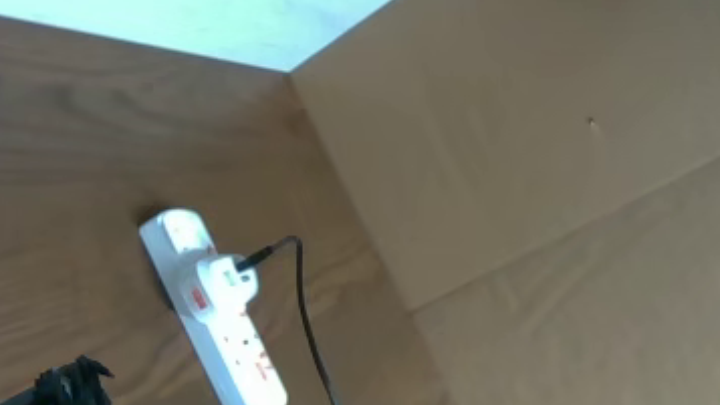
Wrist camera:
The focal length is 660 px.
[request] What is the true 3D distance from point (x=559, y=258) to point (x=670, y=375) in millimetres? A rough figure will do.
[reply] 204 mm.
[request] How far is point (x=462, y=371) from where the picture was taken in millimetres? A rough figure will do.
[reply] 934 mm.
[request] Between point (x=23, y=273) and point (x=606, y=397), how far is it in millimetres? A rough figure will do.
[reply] 709 mm.
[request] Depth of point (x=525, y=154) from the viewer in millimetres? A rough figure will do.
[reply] 865 mm.
